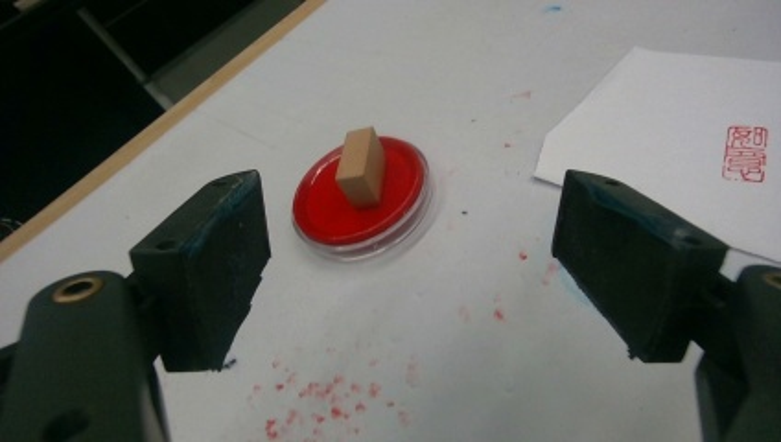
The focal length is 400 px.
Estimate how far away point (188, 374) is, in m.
0.20
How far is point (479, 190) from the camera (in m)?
0.21
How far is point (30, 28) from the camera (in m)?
0.92
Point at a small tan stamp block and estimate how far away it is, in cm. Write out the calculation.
Pixel: (361, 166)
Opposite edges: (360, 129), (360, 207)
Span in the image = 207 - 129 = 78 px
True span ≈ 4.0 cm
Distance from the camera = focal length * true span / span in the image = 400 * 4.0 / 78 = 20.5 cm
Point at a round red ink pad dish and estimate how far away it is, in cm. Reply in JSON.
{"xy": [326, 209], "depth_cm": 21.7}
